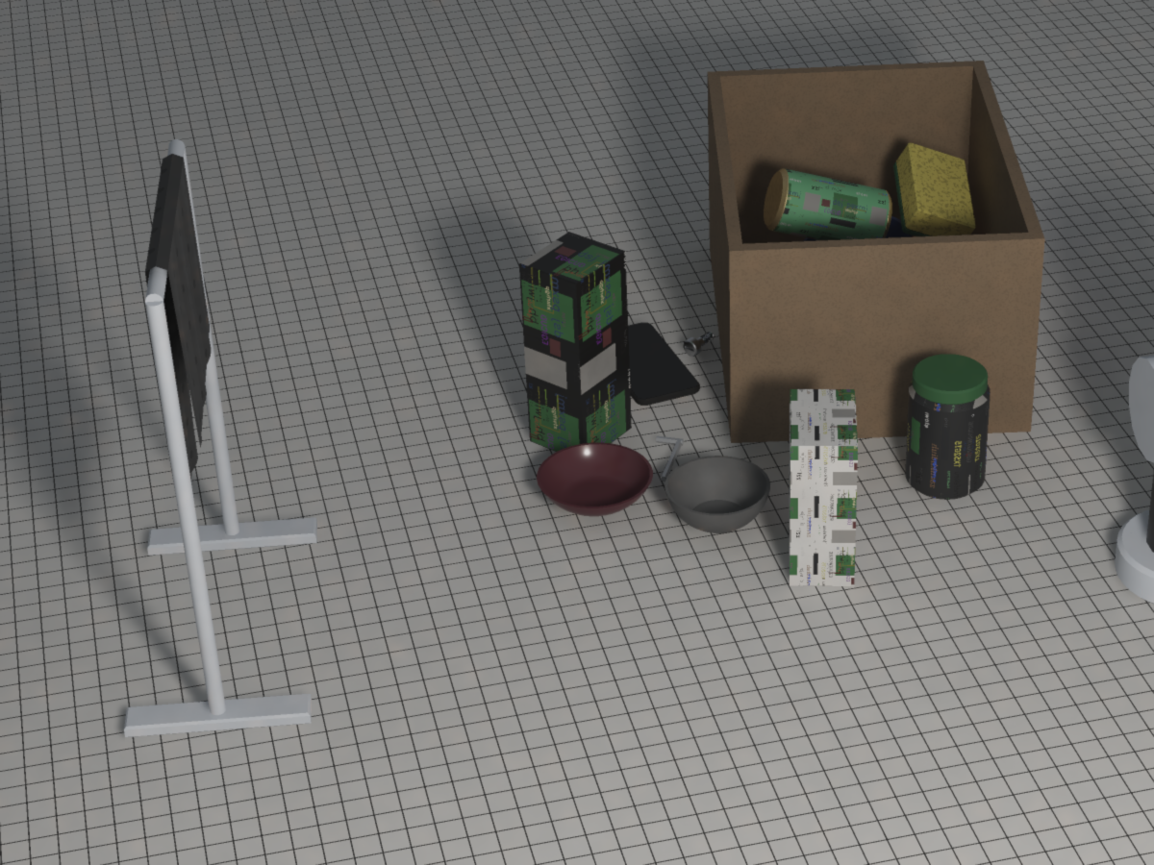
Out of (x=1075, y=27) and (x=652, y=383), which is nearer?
(x=652, y=383)

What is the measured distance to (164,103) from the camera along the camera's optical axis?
319.4cm

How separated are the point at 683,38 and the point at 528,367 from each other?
982 mm

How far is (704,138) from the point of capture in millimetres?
3048

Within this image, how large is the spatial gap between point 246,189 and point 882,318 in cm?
92.2

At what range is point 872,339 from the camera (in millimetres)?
2417

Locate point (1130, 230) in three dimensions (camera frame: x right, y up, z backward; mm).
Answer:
(628, 230, -2813)

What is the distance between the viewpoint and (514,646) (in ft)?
7.292

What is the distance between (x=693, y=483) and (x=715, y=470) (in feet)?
0.083

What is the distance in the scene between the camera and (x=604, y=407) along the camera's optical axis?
96.76 inches

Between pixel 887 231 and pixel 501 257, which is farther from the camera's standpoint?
pixel 501 257

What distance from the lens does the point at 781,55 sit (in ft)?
10.631

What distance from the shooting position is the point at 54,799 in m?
2.076

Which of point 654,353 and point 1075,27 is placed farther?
point 1075,27

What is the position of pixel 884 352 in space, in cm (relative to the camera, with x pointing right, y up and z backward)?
(30.1, 7.9, -242.5)

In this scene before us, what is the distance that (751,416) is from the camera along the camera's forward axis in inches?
97.05

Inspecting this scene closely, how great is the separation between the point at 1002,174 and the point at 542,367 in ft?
1.676
